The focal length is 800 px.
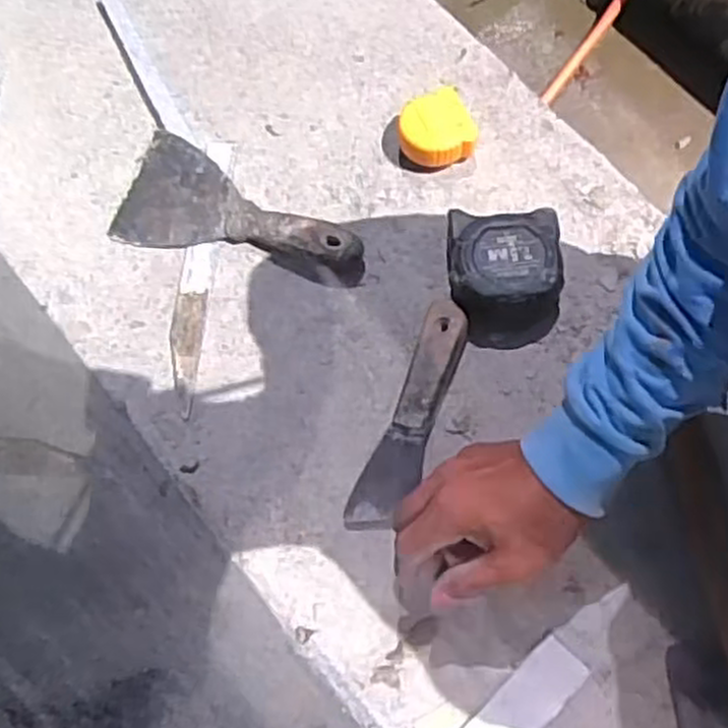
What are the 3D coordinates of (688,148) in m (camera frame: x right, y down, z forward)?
(0.592, -0.392, 1.407)

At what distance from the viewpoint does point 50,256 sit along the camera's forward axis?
671 mm

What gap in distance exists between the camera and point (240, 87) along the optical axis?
69.7 centimetres

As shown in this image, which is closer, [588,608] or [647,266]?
[647,266]

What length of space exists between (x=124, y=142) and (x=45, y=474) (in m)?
0.280

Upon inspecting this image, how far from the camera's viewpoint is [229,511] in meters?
0.592

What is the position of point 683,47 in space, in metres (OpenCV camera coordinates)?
(0.602, -0.598, 1.449)

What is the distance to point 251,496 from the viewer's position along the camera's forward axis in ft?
1.954

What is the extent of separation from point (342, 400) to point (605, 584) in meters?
0.230

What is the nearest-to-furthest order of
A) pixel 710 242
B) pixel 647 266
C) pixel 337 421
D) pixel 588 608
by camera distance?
pixel 710 242 → pixel 647 266 → pixel 588 608 → pixel 337 421

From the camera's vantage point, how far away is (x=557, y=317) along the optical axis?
608 millimetres

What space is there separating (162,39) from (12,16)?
5.69 inches

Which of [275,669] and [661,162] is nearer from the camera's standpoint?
[275,669]

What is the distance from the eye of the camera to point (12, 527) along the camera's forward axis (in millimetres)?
609

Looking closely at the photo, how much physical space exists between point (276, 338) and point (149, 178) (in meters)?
0.174

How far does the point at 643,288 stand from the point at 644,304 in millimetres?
10

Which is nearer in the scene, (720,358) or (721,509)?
(720,358)

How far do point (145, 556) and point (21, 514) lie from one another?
10.2cm

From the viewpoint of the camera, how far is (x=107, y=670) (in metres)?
0.550

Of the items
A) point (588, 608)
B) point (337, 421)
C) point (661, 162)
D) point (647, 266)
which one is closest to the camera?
point (647, 266)

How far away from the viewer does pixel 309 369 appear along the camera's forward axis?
61.7cm

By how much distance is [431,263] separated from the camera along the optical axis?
63.3 cm

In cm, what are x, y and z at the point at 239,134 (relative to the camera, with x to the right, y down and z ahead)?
(-10.4, -19.3, 68.4)
